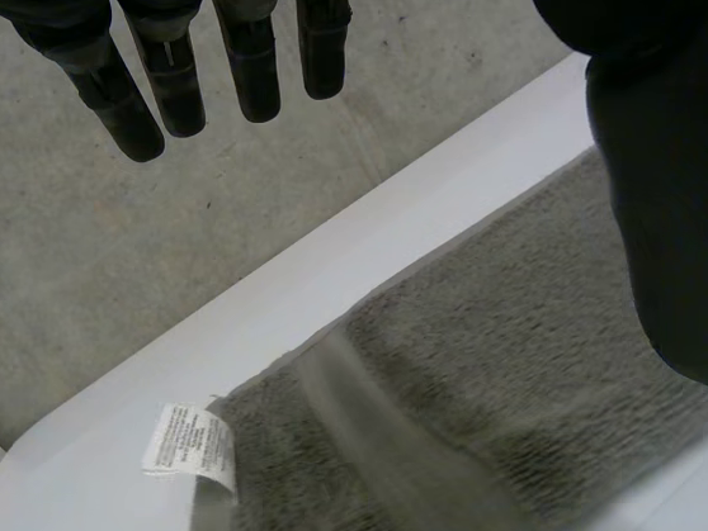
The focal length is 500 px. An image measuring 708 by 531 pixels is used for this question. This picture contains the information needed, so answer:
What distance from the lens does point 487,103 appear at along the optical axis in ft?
2.401

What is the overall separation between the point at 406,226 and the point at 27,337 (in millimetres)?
452

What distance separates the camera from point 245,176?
2.036 feet

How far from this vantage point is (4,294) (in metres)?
0.542

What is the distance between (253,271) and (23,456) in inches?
12.57

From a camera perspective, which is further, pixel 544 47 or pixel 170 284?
pixel 544 47

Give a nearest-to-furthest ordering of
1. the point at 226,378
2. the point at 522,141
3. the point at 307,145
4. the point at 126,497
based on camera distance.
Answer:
1. the point at 126,497
2. the point at 226,378
3. the point at 522,141
4. the point at 307,145

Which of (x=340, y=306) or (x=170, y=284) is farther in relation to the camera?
(x=170, y=284)

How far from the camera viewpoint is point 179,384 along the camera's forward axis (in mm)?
423

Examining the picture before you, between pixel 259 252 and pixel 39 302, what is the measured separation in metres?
0.260

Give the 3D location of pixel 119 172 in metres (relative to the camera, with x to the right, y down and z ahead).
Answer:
(-0.270, -0.107, 0.567)

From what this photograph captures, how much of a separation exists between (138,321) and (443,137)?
476 millimetres

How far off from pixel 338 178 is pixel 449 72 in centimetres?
21.9

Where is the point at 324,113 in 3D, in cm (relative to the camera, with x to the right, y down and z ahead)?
(-3.9, -19.5, 64.6)

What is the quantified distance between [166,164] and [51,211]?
0.137m

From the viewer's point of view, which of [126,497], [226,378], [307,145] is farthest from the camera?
[307,145]

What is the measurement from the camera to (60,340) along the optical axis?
57.0 centimetres

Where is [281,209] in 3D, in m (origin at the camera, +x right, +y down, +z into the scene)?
(-0.094, -0.072, 0.643)

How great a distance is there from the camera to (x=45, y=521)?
347 mm

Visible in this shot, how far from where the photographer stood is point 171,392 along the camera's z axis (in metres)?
0.420

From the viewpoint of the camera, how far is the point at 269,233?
64.2 cm

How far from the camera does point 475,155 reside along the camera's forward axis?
1.829ft

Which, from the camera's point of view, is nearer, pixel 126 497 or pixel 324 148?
pixel 126 497
